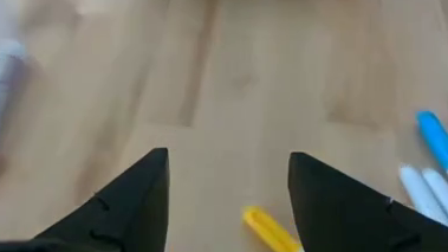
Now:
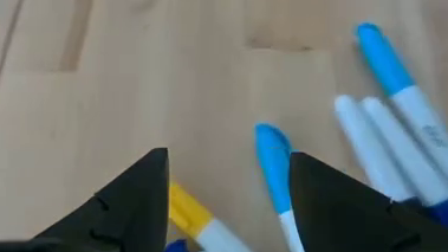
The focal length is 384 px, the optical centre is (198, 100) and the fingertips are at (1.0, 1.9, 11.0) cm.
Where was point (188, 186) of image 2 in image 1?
[281, 223]
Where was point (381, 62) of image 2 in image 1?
[437, 141]
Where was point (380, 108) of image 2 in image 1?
[437, 178]
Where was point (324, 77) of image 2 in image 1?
[390, 150]
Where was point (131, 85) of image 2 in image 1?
[235, 142]
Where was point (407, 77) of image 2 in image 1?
out of view
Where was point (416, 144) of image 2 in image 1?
out of view
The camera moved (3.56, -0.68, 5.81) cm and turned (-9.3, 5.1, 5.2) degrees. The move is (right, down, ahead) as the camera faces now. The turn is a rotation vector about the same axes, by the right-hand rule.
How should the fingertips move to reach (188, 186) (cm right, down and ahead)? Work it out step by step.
Same point in image 1: (281, 223)
Lens distortion: small
With the camera's turn undone = (281, 223) rotated by (9.3, -5.1, -5.2) degrees = (251, 150)
Shift in x = 251 - 188 = 63 px
Pixels from centre = 251 - 198 = 53 px
Depth = (focal length * move right - pixels from centre * move ahead) / shift = (384 * 3.56 - 53 * 5.81) / 63 = (1367.04 - 307.93) / 63 = 1059.11 / 63 = 16.8 cm
Right of the camera = (x - centre x) * depth / focal length = (188 - 198) * 16.8 / 384 = -0.4 cm
Down from the camera = (y - centre y) * depth / focal length = (186 - 100) * 16.8 / 384 = 3.8 cm
From the fingertips = (right, down, depth) - fingertips = (-0.4, 3.8, 16.8) - (1.0, 1.9, 11.0) = (-1.4, 1.9, 5.8) cm
Between the fingers? no
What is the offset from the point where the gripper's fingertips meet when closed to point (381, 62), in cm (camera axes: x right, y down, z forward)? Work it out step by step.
Same point in image 1: (437, 141)
Lens distortion: small, but there's too little parallax to triangulate reliably
Estimated depth ~ 17.6 cm
Right of the camera = (x - centre x) * depth / focal length = (381 - 198) * 17.6 / 384 = 8.4 cm
Down from the camera = (y - centre y) * depth / focal length = (62 - 100) * 17.6 / 384 = -1.7 cm
From the fingertips = (right, down, depth) - fingertips = (8.4, -1.7, 17.6) - (1.0, 1.9, 11.0) = (7.4, -3.6, 6.6) cm
Between the fingers? no
